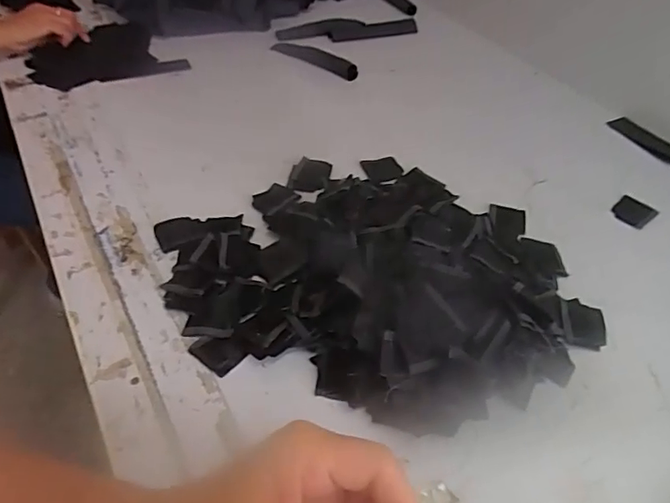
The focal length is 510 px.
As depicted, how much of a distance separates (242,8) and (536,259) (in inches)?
34.52

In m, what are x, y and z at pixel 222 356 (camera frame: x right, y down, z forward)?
(-0.106, 0.100, 0.493)

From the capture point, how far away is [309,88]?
3.178 feet

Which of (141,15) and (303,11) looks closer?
(141,15)

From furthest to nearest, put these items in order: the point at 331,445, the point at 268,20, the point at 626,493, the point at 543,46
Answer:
the point at 268,20
the point at 543,46
the point at 626,493
the point at 331,445

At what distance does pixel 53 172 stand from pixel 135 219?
0.170 metres

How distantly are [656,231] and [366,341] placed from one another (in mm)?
455

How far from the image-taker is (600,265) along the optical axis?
604 millimetres

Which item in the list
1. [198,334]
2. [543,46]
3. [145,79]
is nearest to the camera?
[198,334]

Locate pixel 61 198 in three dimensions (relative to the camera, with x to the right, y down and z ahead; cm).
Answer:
(-34.4, -6.6, 66.7)

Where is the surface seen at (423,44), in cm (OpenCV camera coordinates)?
(19.4, -45.1, 110.6)

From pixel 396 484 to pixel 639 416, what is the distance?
36.6cm

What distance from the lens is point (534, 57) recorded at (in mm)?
1005

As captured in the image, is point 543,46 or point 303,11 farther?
point 303,11

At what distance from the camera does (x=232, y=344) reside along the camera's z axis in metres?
0.501

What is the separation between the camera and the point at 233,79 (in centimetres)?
95.0

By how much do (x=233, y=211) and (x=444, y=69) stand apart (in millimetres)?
652

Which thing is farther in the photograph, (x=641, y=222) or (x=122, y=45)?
(x=122, y=45)

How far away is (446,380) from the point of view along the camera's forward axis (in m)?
0.430

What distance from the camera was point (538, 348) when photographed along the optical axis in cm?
47.2

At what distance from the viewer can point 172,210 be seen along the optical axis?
65.1 centimetres

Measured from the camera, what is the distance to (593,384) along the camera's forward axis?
0.480 metres

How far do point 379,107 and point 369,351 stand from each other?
607mm
